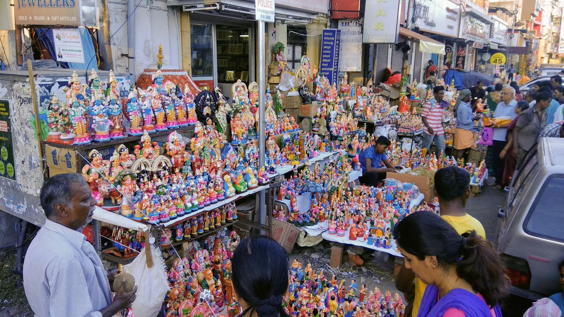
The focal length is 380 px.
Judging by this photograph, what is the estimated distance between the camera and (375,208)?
186 inches

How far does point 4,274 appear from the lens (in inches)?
156

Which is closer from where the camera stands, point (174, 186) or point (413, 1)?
point (174, 186)

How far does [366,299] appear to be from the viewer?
3195mm

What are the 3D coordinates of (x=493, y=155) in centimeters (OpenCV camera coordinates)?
(392, -5, 695)

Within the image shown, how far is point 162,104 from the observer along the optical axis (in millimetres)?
3717

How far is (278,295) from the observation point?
137cm

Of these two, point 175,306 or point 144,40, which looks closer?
point 175,306

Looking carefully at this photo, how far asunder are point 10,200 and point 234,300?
259cm

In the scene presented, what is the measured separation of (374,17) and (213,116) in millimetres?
5670

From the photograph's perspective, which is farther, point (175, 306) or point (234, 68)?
point (234, 68)

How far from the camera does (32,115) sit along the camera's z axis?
3.32 m

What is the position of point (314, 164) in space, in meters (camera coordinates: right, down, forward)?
(0.48, 0.09, 5.53)

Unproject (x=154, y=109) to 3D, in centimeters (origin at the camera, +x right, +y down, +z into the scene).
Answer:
(-123, -47, 360)

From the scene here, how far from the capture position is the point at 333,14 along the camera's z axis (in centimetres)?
886

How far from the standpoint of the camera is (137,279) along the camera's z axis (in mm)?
2672

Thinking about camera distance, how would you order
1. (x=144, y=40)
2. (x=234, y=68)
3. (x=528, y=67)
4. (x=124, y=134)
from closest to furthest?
(x=124, y=134), (x=144, y=40), (x=234, y=68), (x=528, y=67)

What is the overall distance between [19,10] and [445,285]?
457 centimetres

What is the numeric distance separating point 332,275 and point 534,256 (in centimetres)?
160

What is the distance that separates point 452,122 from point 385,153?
3.20 metres

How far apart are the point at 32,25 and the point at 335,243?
13.6 feet

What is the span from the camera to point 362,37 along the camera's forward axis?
8.69 m

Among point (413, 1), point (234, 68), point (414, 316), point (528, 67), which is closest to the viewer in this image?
point (414, 316)
